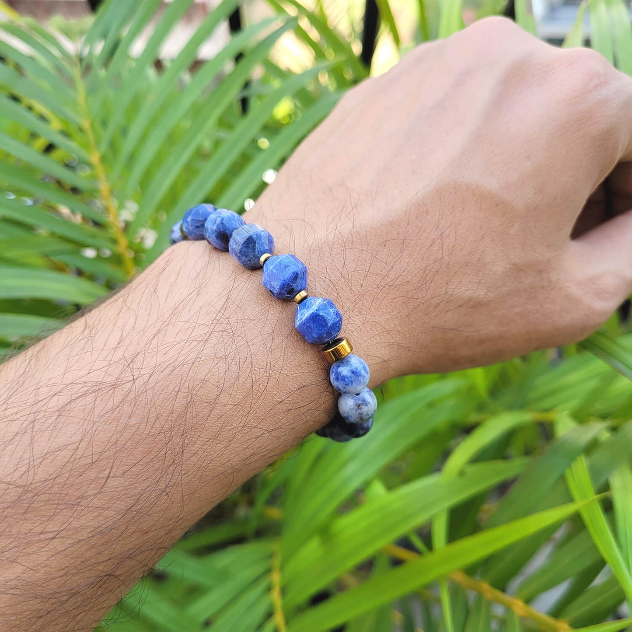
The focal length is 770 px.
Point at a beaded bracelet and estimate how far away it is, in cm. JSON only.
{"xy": [308, 308], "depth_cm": 16.1}
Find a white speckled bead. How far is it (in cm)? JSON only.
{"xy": [357, 406], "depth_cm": 16.4}
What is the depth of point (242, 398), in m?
0.161
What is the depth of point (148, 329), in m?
0.165
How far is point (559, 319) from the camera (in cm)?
18.0
